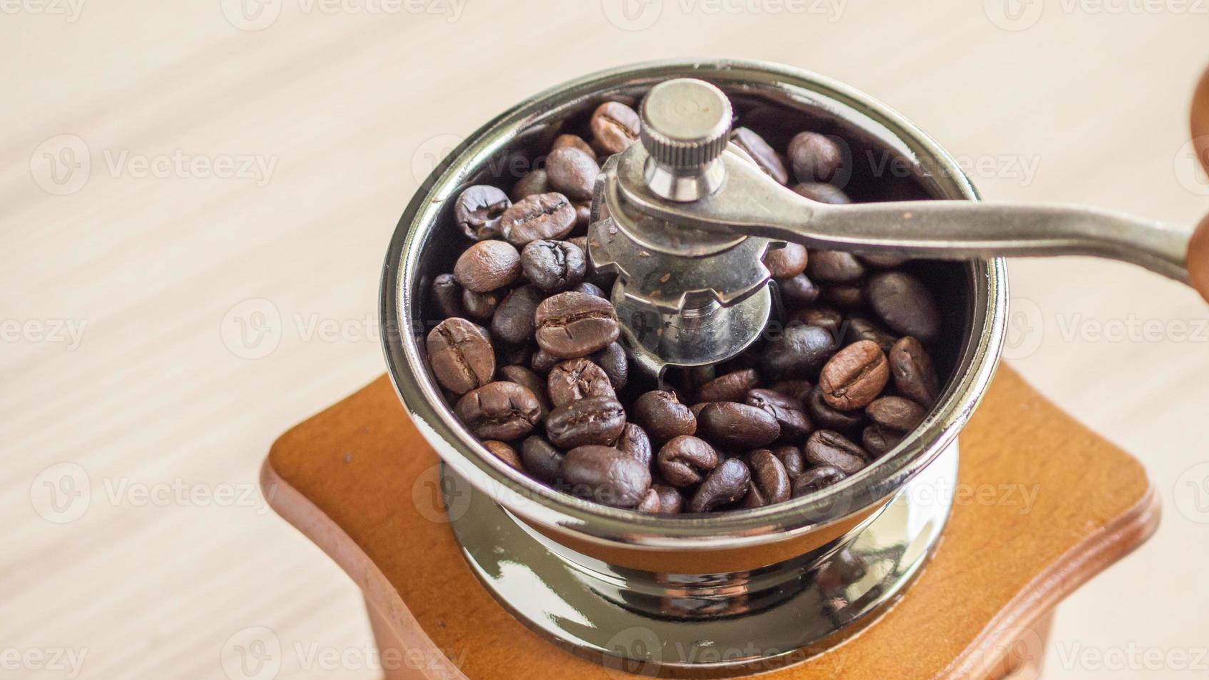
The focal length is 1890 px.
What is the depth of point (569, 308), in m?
0.255
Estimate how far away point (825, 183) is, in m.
0.271
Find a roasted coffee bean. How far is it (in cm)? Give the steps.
Position in the image: (605, 476)
Endpoints: (563, 464), (650, 489)
Size in pixels = √((650 - 563)² + (489 - 464)²) = 91 px
Physical size ≈ 1.1 cm
Depth = focal length · physical size / size in pixels = 1890 · 1.1 / 91 = 22.8 cm
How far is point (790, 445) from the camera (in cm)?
25.5
